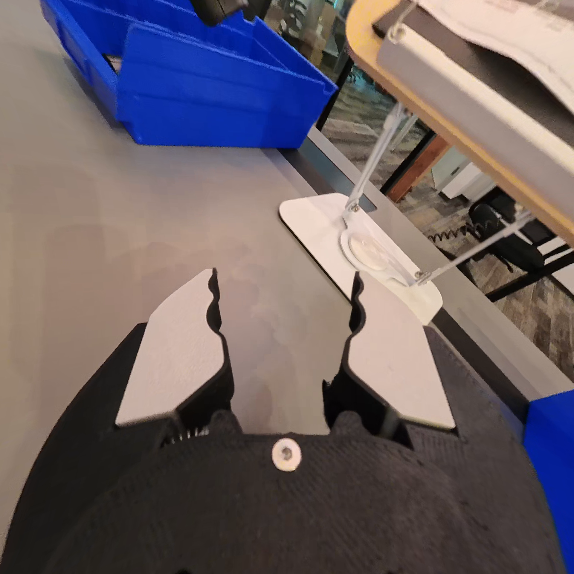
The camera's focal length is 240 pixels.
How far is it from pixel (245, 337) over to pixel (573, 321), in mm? My estimate is 4237 millimeters.
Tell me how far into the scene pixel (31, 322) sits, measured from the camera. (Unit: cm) Close to 14.1 centimeters.
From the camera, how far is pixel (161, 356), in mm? Its depth is about 75 millimeters.
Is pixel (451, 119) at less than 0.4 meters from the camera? yes
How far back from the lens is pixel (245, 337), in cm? The depth is 19.1 centimeters.
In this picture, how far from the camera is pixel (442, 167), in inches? Its depth is about 142.5 inches.
